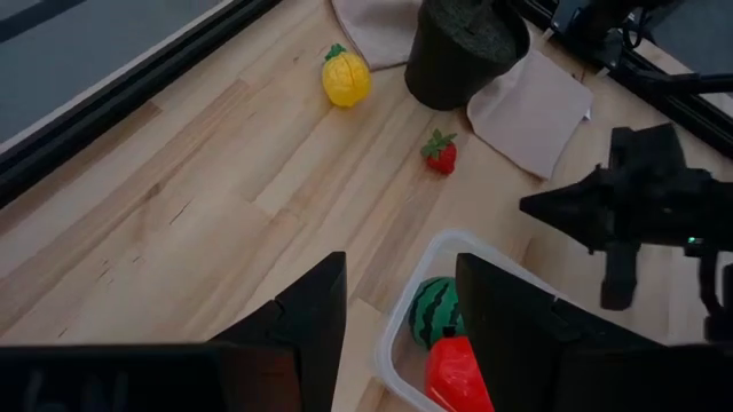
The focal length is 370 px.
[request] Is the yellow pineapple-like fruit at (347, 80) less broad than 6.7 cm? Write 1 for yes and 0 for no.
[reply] 1
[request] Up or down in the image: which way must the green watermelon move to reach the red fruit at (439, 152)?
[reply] up
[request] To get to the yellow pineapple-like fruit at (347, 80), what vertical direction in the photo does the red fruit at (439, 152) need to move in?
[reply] up
